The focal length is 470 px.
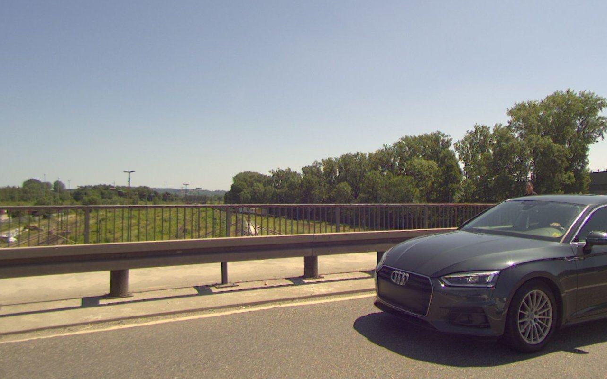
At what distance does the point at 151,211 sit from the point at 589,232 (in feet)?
22.9

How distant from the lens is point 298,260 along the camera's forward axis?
8.40 metres

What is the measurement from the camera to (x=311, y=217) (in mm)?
10227

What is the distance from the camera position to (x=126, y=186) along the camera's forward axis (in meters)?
48.4

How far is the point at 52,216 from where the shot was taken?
804 cm

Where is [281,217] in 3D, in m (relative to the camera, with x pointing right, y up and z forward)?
(-0.43, -0.56, 9.69)

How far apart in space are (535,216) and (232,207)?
553cm

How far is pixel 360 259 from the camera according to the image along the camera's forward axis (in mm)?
8308

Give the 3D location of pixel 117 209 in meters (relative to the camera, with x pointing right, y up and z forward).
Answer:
(-3.26, -0.33, 8.40)

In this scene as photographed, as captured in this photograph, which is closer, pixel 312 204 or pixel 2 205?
pixel 2 205

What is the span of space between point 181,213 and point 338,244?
348 cm

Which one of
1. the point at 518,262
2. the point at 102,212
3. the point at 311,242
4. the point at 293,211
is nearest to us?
the point at 518,262

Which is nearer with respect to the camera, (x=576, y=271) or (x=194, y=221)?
(x=576, y=271)

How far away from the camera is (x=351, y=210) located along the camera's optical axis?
10.5m

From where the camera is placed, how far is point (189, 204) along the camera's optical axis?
906 centimetres

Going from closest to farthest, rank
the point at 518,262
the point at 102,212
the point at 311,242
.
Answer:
the point at 518,262 < the point at 311,242 < the point at 102,212

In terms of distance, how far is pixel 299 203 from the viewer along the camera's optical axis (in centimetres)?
998

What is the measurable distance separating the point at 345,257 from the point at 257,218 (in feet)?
6.89

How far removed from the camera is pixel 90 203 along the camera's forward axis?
322 inches

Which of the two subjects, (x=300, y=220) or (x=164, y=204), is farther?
(x=300, y=220)

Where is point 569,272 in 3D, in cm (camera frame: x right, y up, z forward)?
(269, -80, 459)

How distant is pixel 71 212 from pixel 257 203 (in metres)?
3.32

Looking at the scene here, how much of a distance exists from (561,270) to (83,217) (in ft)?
23.9
